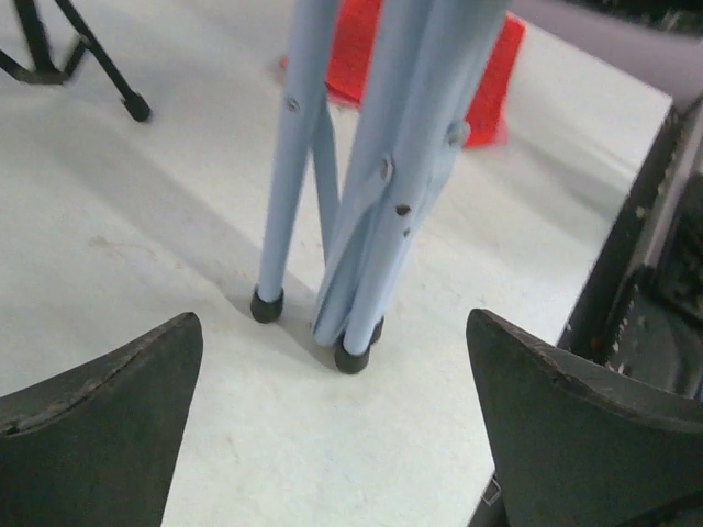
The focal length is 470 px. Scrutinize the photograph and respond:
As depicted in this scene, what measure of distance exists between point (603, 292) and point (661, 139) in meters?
0.274

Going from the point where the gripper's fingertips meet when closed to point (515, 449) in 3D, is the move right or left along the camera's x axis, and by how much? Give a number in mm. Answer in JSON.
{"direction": "right", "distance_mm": 45}

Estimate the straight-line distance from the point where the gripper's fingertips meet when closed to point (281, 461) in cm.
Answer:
12.4

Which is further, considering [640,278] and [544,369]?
[640,278]

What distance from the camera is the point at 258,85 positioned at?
16.55 inches

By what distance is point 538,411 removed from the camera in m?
0.098

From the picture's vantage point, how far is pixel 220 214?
0.323 meters

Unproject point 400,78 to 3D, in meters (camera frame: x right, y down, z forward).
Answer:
(0.015, -0.056, 0.143)

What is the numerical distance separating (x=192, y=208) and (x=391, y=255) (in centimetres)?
18.2

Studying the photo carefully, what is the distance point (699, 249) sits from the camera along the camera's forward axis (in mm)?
391

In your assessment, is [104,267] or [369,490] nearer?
[369,490]

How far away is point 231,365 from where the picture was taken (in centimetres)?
26.1

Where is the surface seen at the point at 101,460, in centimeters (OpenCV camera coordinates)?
(-4.7, 3.7, 8.6)

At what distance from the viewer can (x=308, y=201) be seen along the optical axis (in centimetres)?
34.7

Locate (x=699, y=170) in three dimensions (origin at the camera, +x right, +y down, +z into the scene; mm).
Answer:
(351, -94, 486)

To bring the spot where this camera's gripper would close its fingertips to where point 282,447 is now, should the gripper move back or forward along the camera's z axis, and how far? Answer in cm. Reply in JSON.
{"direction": "forward", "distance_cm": 9.2}

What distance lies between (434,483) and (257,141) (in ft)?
0.905

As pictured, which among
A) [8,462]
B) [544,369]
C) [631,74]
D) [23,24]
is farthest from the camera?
[631,74]

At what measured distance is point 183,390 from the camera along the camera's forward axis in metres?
0.132

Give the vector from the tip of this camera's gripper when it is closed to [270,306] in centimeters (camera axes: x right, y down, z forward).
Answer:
(-4.0, 0.7, 12.1)

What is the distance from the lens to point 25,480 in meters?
0.065

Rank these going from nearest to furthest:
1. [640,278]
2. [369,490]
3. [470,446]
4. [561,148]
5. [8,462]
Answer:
[8,462], [369,490], [470,446], [640,278], [561,148]

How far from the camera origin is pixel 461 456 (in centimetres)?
26.1

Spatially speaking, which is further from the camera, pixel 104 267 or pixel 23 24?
pixel 23 24

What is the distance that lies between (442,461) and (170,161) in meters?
0.271

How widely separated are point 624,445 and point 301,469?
0.645 ft

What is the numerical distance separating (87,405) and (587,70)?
0.656 meters
